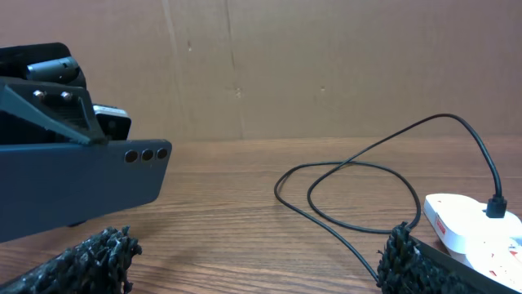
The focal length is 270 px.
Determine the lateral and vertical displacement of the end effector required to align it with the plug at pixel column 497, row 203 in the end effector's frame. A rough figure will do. 23 cm right; 9 cm down
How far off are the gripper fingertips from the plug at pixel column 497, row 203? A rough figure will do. 28 cm
